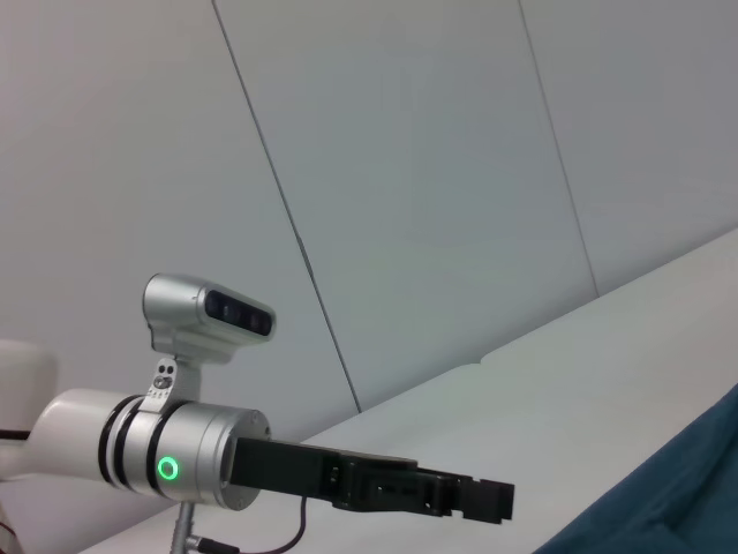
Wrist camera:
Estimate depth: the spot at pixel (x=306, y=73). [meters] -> 0.806m.
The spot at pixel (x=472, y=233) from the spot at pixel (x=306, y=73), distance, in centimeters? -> 29.1cm.
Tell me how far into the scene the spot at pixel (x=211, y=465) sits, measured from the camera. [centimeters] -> 36.4cm.
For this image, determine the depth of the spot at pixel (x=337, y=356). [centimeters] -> 86.2cm.
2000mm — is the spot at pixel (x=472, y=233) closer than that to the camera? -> Yes.
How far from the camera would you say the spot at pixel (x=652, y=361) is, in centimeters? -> 71.2cm.
